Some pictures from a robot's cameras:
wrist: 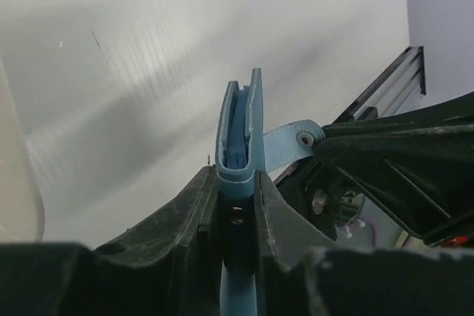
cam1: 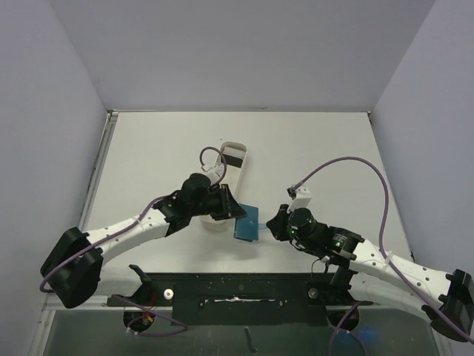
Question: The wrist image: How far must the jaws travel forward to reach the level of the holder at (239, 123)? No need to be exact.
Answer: Roughly 1 cm ahead of the tips.

